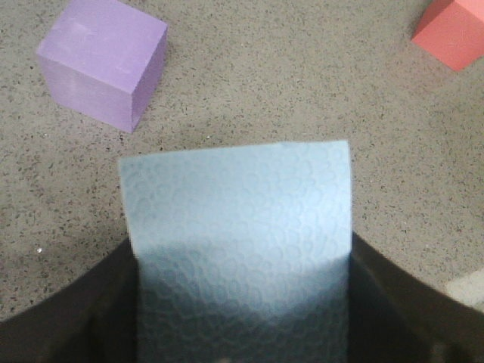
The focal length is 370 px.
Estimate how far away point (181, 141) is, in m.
0.287
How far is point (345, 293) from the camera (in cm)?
9.5
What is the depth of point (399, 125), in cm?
35.4
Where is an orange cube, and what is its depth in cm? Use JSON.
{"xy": [449, 32], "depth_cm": 37.2}
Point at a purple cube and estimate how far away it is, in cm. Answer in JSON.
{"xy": [101, 53], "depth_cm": 22.6}
